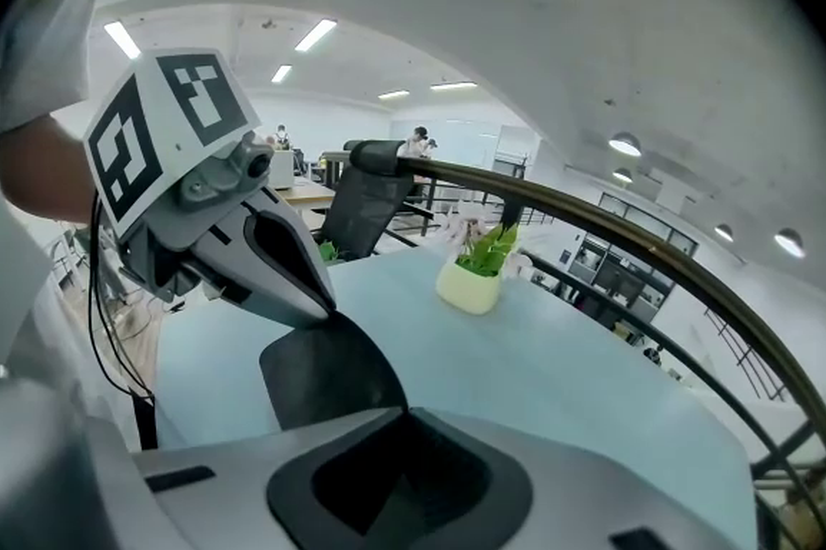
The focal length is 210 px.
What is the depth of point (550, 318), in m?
0.422
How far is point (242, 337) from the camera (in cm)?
27.2
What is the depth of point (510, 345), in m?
0.340
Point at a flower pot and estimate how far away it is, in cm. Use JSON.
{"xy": [473, 292], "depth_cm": 37.7}
